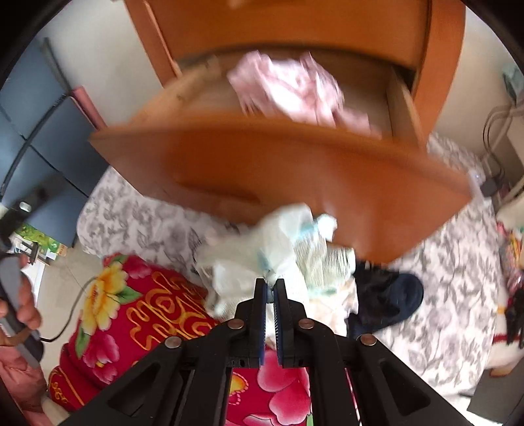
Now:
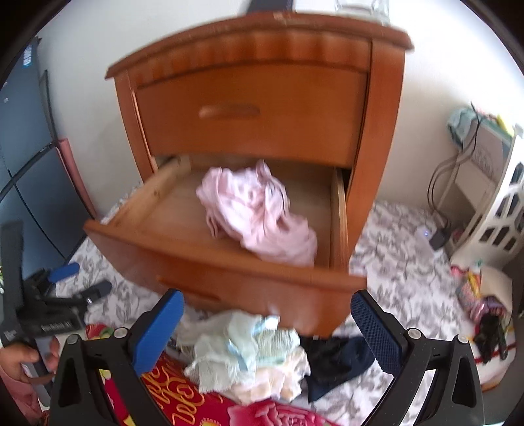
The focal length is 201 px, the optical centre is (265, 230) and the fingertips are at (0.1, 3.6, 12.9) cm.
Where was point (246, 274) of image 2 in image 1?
[306, 143]
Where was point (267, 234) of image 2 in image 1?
[321, 124]
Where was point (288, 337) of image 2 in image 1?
[345, 260]
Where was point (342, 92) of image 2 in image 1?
out of view
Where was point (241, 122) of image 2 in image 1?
[282, 7]
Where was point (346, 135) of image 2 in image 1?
[411, 30]
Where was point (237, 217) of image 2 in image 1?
[282, 98]
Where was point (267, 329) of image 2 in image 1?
[319, 243]
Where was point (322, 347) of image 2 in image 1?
[374, 279]
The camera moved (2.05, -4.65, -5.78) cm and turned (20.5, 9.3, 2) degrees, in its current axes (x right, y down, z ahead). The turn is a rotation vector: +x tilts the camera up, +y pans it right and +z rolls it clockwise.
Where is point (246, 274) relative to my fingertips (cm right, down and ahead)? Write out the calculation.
In image 1: (306, 143)
Lens distortion: too large to triangulate
Depth ~ 16.5 cm
Right of the camera = (x - centre x) * depth / focal length = (246 - 265) * 16.5 / 201 = -1.6 cm
Down from the camera = (y - centre y) * depth / focal length = (274 - 230) * 16.5 / 201 = 3.6 cm
Offset = (right, down, depth) - fingertips = (-1.6, 3.6, 16.5) - (0.1, 3.6, 12.9) = (-1.7, 0.0, 3.6) cm
If I closed now, would that point be between the fingertips? no
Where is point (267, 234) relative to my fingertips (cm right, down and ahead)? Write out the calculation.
In image 1: (321, 124)
Lens distortion: too large to triangulate
Depth ~ 27.8 cm
Right of the camera = (x - centre x) * depth / focal length = (267 - 265) * 27.8 / 201 = 0.3 cm
Down from the camera = (y - centre y) * depth / focal length = (234 - 230) * 27.8 / 201 = 0.6 cm
Offset = (right, down, depth) - fingertips = (0.3, 0.6, 27.8) - (0.1, 3.6, 12.9) = (0.2, -3.0, 14.9) cm
If I closed now, would that point be between the fingertips? no
